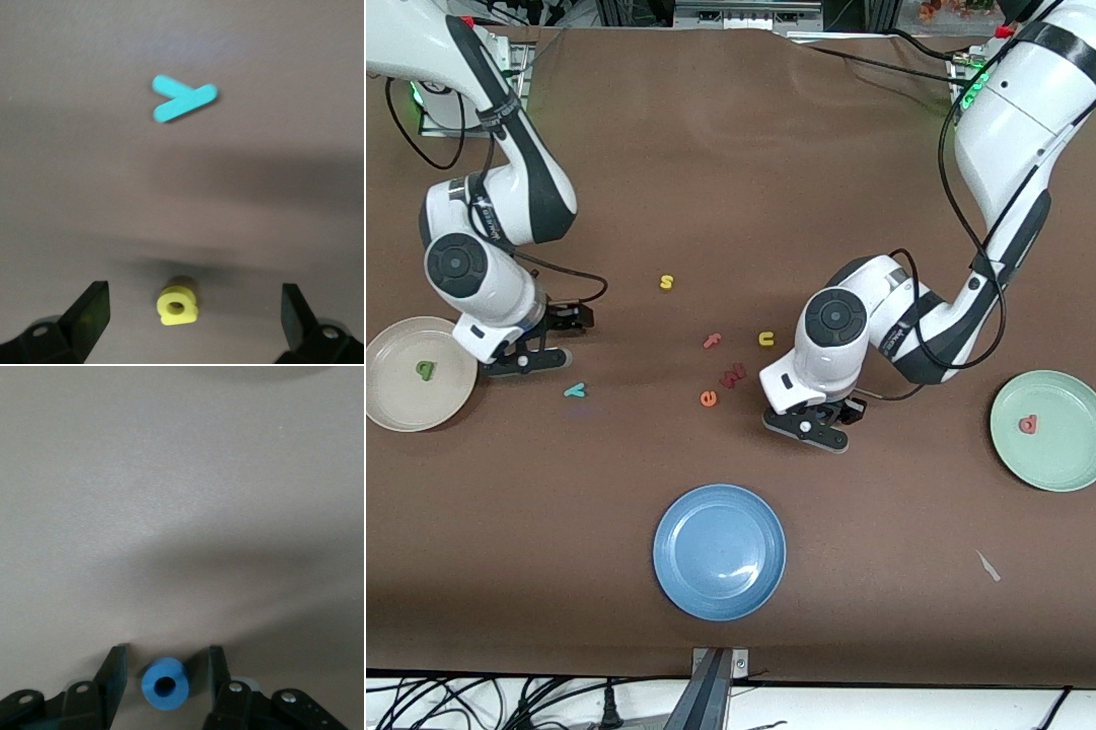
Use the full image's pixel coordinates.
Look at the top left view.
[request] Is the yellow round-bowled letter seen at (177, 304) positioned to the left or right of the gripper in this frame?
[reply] left
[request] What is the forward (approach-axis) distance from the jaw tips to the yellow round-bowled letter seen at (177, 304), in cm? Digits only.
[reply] 3.0
